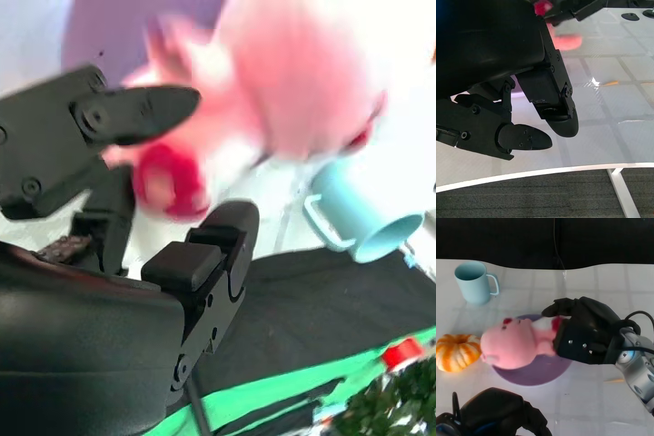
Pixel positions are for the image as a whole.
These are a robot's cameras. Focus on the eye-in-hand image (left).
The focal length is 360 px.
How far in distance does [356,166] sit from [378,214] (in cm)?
6.3

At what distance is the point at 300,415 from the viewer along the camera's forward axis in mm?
1073

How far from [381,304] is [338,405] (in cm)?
57.8

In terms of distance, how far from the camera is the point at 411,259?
824 mm

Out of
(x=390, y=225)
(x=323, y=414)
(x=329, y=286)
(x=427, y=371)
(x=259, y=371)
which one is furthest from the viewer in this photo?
(x=427, y=371)

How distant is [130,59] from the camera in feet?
0.732

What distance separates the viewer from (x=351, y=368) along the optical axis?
2.676ft

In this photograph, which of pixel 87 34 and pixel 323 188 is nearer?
pixel 87 34

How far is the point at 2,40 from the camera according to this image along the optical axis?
190 mm

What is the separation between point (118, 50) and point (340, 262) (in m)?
0.738

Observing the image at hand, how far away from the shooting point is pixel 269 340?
2.396 ft

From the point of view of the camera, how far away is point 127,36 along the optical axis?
0.213 metres

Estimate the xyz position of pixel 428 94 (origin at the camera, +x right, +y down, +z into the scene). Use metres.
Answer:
(0.210, -0.124, 0.370)

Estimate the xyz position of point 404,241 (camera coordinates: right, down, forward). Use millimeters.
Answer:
(179, 22, 356)

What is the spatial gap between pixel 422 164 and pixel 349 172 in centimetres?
17.2

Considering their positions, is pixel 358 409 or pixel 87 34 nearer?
pixel 87 34

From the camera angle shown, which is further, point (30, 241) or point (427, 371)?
point (427, 371)

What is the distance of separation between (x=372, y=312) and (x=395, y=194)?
53.8 centimetres

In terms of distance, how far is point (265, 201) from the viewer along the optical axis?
0.396m

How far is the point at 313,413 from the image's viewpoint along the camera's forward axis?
3.694ft

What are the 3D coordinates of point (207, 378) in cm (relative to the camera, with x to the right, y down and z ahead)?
(-2.0, 30.2, 66.7)

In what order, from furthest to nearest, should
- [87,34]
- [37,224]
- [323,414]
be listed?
[323,414] → [37,224] → [87,34]

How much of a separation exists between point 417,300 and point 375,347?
148 mm
